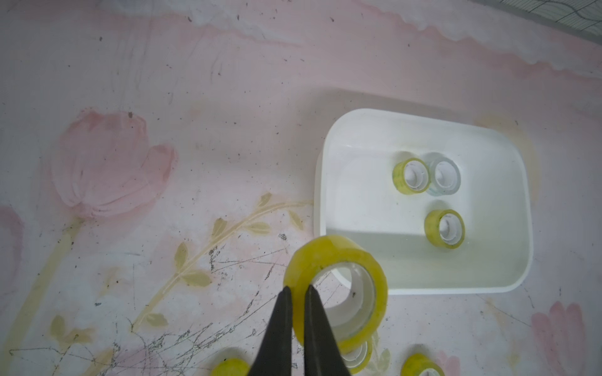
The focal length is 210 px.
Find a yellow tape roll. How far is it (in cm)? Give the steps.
Pixel: (444, 223)
Edge pixels: (425, 230), (464, 228)
Apparent size = sqrt((464 - 425)^2 + (230 - 228)^2) = 39 px
Real size: about 5.0 cm
Depth = focal length * real size / apparent size = 210 * 5.0 / 39 = 26.9 cm
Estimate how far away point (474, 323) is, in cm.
27.9
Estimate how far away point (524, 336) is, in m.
0.292
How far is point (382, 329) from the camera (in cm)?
25.3
